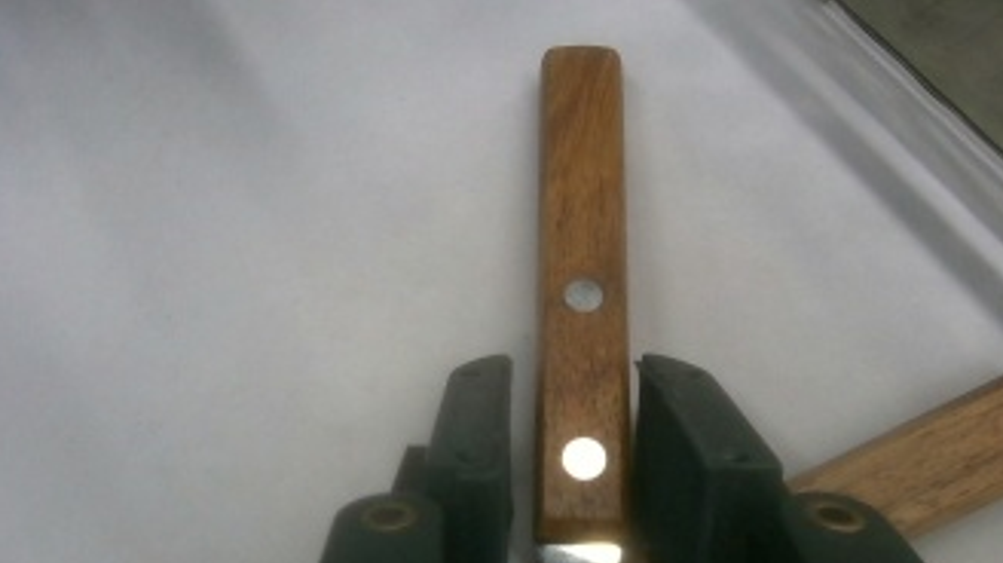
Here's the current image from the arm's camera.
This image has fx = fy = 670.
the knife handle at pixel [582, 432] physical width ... 0.5 inches
